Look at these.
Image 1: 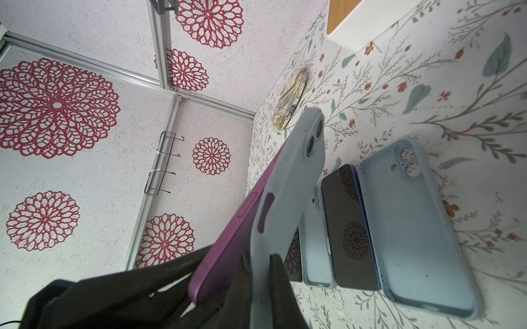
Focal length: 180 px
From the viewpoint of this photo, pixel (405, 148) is 8 inches away.
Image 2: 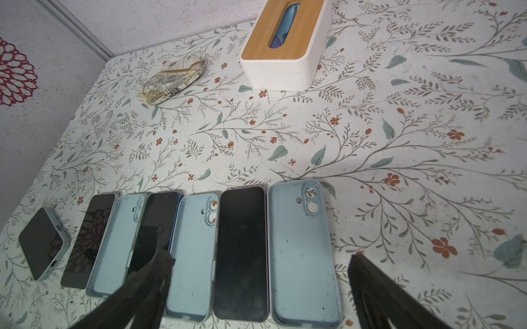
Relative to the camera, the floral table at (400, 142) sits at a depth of 9 inches.
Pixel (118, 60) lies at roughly 24 inches from the camera.
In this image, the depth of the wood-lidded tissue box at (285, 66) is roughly 11 inches.
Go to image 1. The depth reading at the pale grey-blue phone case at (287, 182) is 4 inches.
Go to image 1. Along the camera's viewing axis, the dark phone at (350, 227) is 10 inches out.
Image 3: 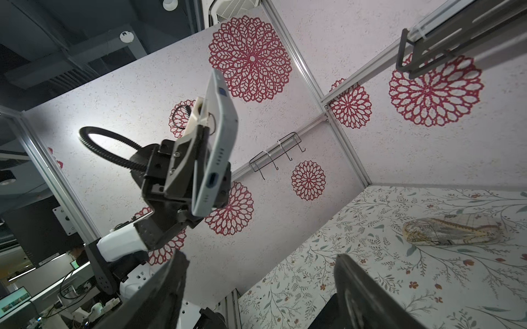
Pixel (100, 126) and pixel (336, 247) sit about 36 inches from each other.
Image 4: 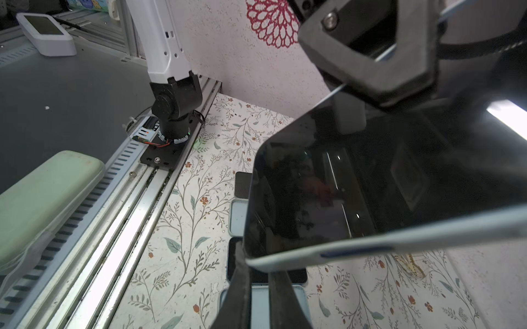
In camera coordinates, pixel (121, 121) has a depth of 17 inches.
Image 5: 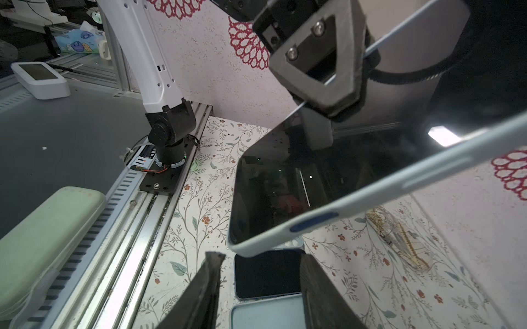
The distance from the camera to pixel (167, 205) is 15 inches.
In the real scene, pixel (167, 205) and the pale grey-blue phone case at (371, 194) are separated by 16 inches, point to point.
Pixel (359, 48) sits 4 inches from the camera.
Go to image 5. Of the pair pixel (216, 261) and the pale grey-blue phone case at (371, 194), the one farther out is pixel (216, 261).
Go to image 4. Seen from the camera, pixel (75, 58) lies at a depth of 20 inches.
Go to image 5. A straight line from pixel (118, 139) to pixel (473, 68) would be 24 inches long.
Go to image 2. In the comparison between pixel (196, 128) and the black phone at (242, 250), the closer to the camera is the black phone at (242, 250).
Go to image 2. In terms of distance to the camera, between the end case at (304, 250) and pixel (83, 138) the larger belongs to pixel (83, 138).
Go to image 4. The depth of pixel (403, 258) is 16 inches.
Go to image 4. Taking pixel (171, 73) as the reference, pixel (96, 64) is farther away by 8 inches.
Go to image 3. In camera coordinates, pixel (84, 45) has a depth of 83 inches.
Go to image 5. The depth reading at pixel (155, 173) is 16 inches.
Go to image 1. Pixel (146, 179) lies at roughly 28 inches from the camera.
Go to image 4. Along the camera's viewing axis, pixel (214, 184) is 16 inches out.
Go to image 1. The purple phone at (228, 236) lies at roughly 4 inches from the camera.
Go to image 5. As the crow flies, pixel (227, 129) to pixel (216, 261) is 22 inches.
